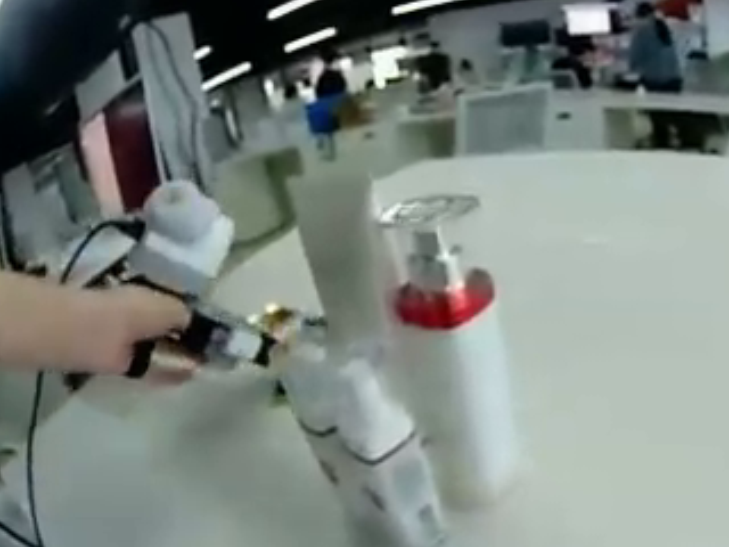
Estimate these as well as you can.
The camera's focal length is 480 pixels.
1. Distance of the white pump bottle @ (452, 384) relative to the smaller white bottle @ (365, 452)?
I'd say 50 millimeters.
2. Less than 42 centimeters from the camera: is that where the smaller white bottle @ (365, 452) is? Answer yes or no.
Yes.
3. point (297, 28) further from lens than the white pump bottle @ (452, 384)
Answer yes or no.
Yes.
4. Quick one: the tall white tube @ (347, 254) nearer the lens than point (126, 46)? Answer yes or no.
Yes.
